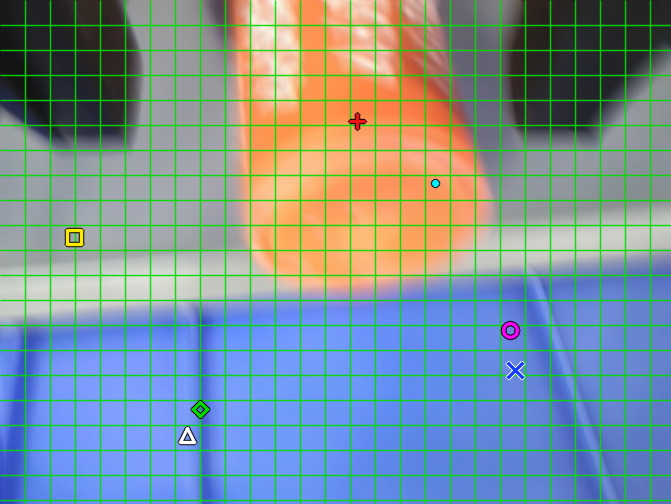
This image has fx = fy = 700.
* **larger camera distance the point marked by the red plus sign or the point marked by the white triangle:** point marked by the white triangle
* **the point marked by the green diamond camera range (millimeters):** 259
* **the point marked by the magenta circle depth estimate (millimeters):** 278
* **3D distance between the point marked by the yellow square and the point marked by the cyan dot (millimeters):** 171
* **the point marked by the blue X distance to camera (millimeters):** 268
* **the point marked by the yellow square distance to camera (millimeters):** 254
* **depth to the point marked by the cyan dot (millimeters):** 124
